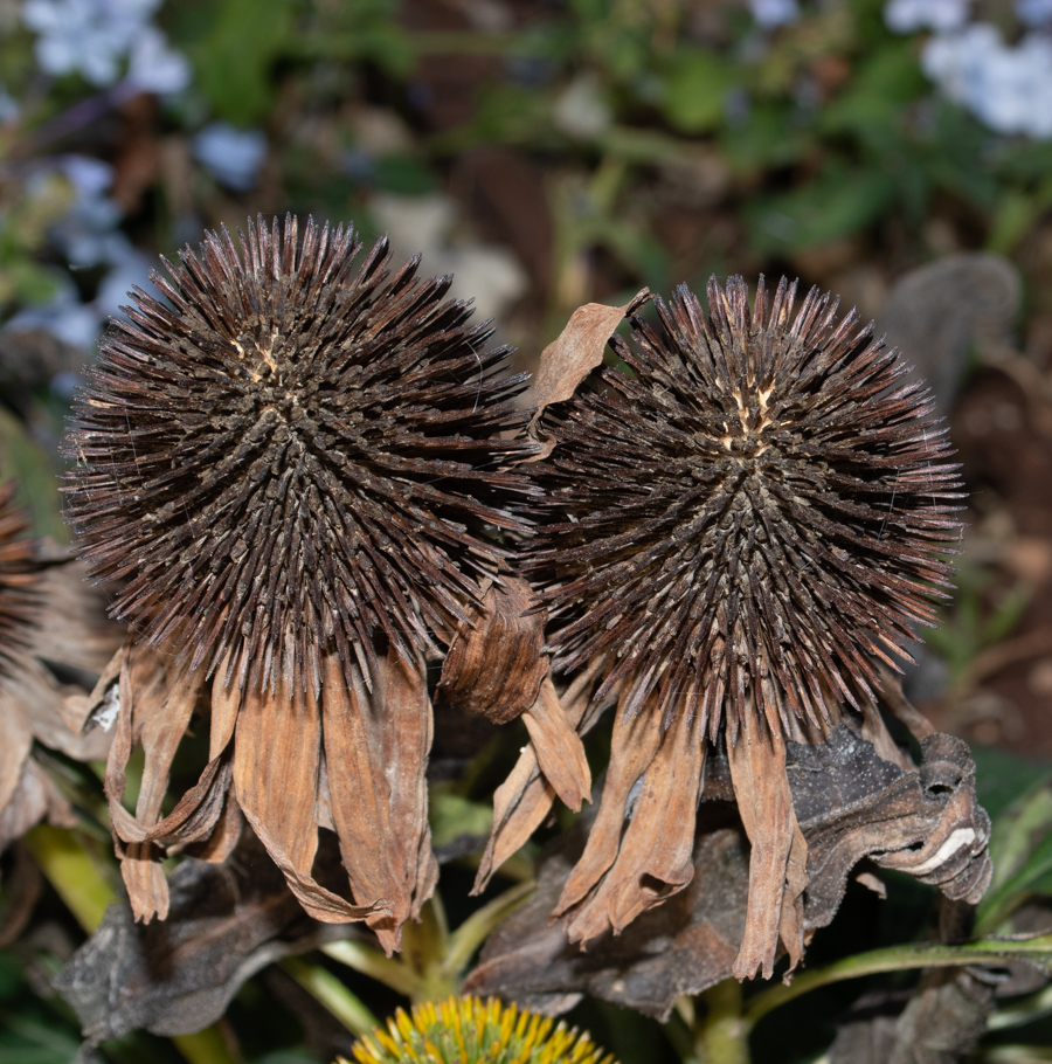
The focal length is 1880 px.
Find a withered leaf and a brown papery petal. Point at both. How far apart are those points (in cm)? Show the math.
Withered leaf: pixel (718, 889), depth ≈ 16.9 cm
Brown papery petal: pixel (382, 787), depth ≈ 16.1 cm
Offset across the image ≈ 3.1 cm
Depth offset = 16.9 - 16.1 = 0.8 cm
Straight-line distance = √(offset across the image² + depth offset²) = √(3.1² + 0.8²) = 3.2 cm
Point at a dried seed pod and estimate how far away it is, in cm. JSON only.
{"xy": [290, 551], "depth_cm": 15.3}
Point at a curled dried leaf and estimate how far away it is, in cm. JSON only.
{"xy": [575, 357], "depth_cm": 15.5}
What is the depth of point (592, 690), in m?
0.164
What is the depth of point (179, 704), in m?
0.162
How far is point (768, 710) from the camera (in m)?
0.156
